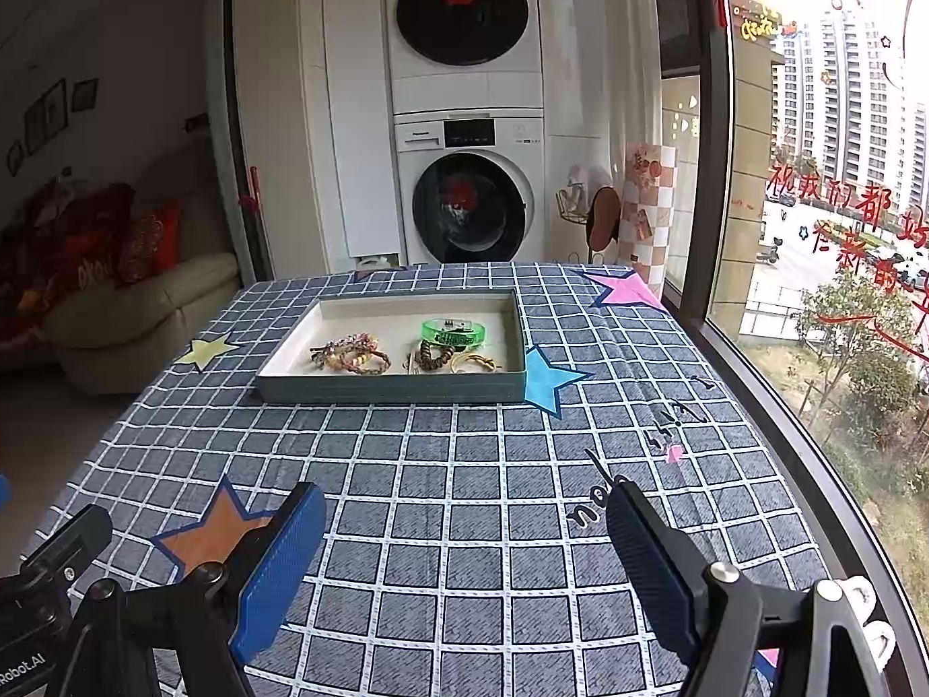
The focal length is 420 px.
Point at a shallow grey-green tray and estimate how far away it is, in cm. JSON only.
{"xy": [290, 378], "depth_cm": 40.6}
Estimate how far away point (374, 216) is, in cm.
163.3
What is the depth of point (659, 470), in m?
0.318
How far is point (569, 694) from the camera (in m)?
0.182
